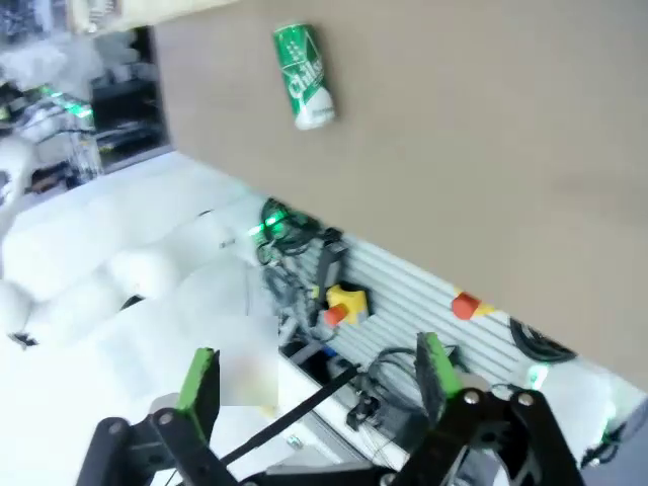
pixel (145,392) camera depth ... 1.916 meters.
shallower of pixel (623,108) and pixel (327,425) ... Pixel (623,108).
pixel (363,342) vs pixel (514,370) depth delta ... 0.312 meters.
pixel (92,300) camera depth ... 0.686 meters.
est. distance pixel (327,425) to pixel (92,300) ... 0.753 meters.
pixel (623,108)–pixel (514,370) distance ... 0.491 meters.
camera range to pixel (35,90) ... 1.136 meters.
